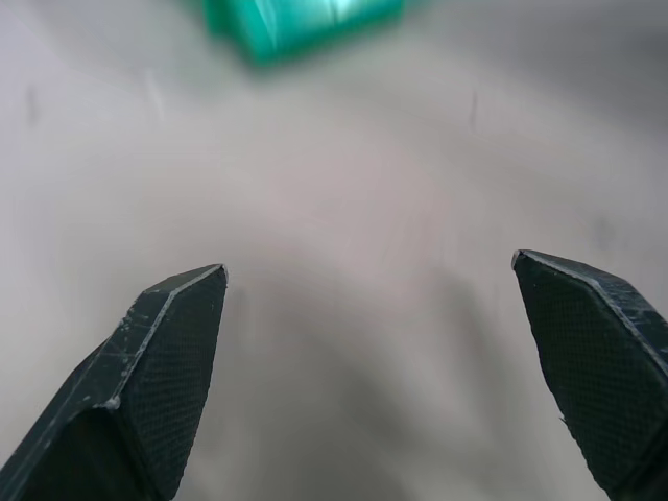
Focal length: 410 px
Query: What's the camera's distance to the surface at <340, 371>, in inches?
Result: About 4.6 in.
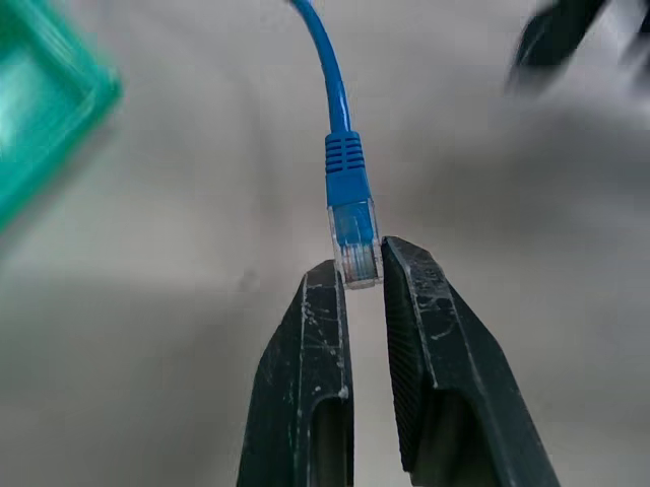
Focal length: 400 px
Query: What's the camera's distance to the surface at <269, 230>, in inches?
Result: About 5.6 in.
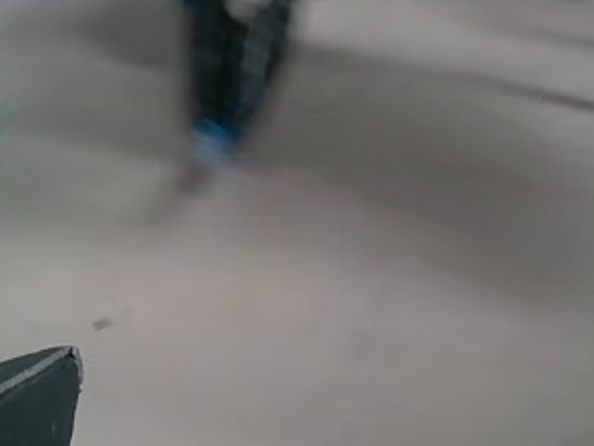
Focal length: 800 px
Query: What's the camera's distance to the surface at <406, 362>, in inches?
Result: About 9.1 in.
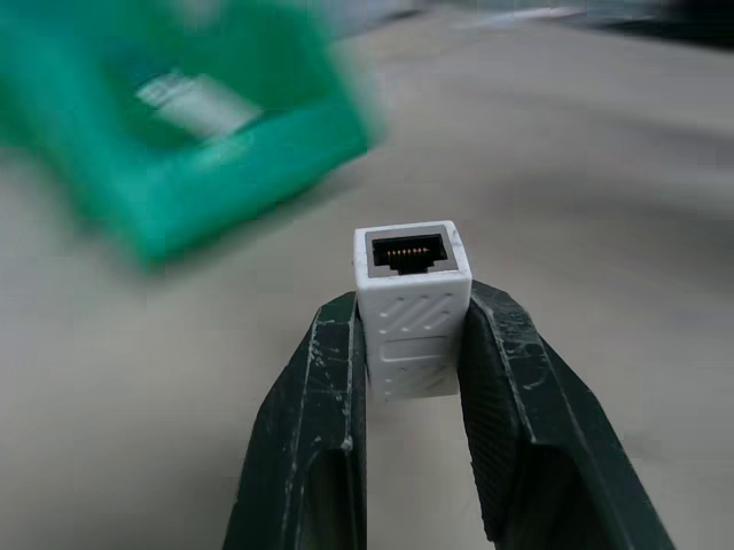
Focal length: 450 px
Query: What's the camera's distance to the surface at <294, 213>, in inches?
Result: About 8.3 in.
